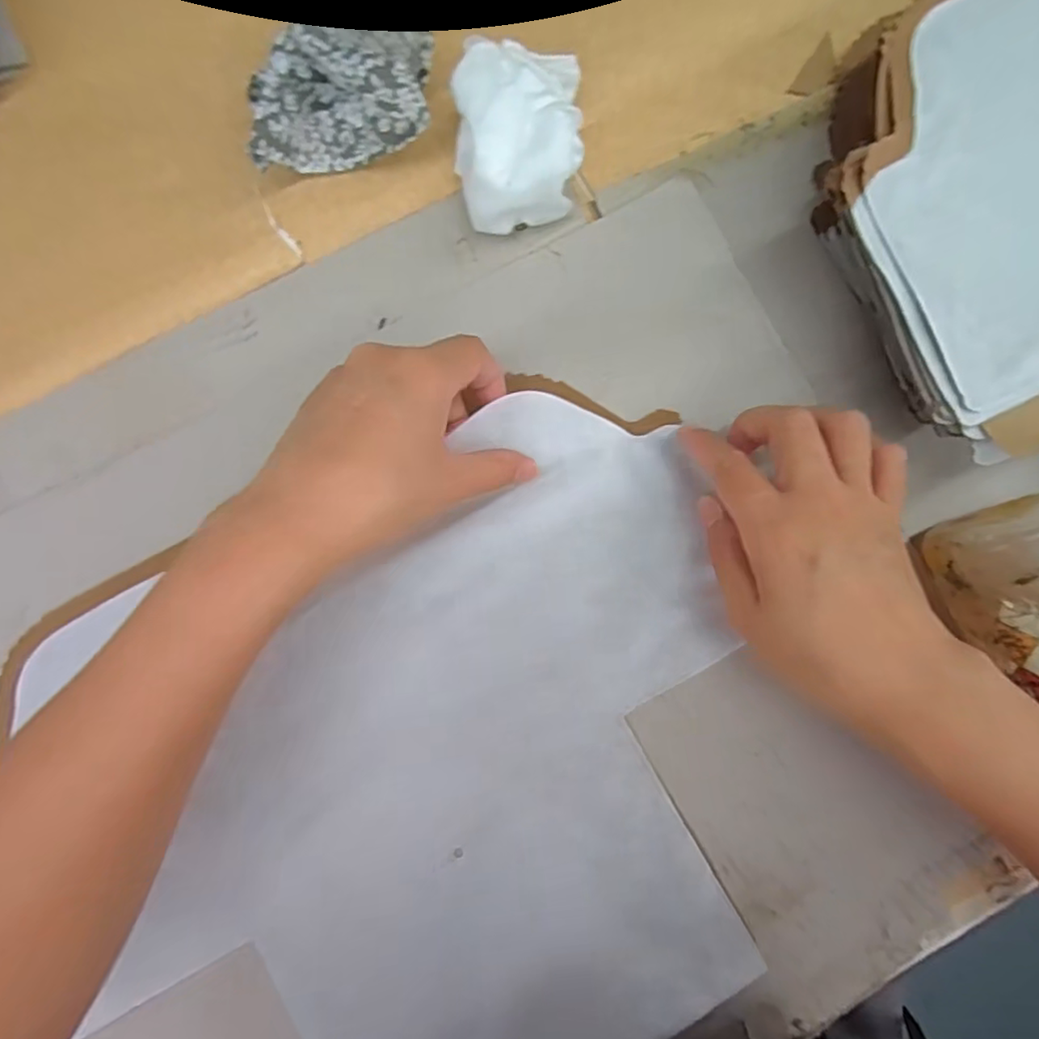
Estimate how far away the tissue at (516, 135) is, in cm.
31.5
